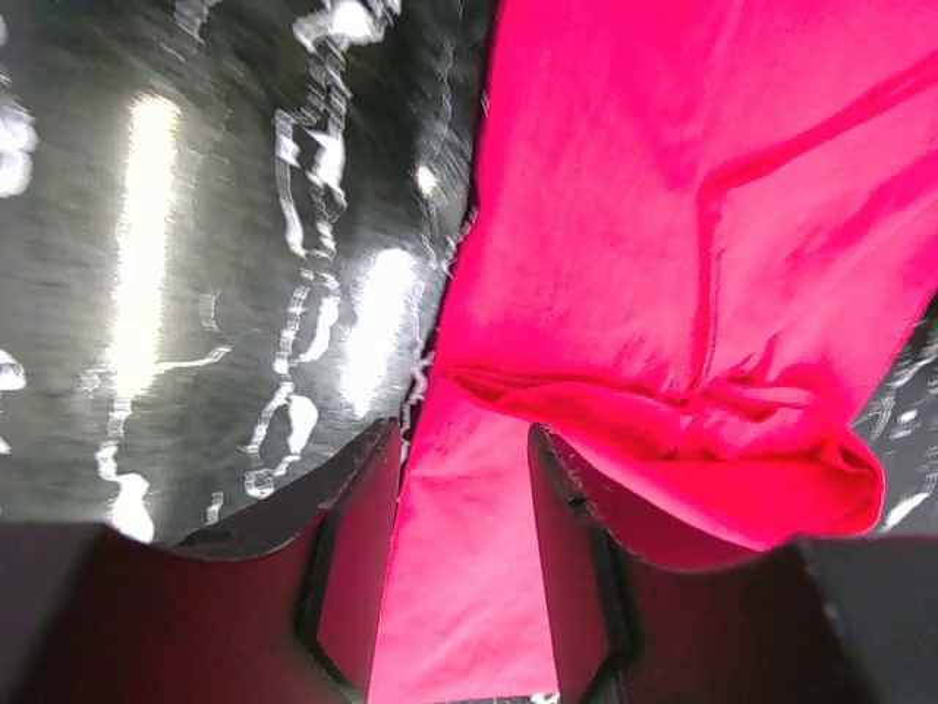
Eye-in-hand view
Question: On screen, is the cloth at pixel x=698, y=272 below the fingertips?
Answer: no

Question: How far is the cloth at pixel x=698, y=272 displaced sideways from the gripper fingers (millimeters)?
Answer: right: 88 millimeters

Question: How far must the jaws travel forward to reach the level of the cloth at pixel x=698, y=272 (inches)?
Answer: roughly 3.3 inches

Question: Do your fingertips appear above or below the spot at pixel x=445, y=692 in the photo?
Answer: above

